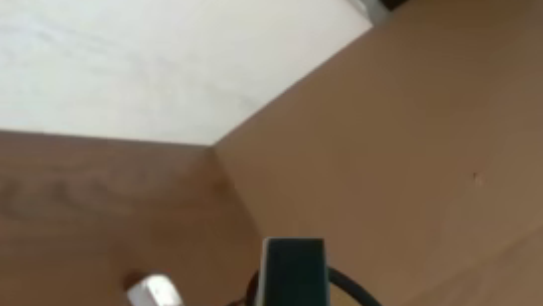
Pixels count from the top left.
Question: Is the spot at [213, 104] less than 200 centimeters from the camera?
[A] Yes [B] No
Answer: A

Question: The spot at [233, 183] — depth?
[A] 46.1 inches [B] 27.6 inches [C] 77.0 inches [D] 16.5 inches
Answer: A

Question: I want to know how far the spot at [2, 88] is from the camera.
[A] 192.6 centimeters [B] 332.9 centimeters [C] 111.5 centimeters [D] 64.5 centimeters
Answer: D

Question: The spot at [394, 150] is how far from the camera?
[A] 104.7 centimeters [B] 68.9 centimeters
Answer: A

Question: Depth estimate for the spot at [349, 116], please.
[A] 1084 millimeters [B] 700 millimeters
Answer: A

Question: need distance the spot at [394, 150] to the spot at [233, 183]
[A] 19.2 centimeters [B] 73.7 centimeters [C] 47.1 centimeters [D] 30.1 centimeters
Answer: D

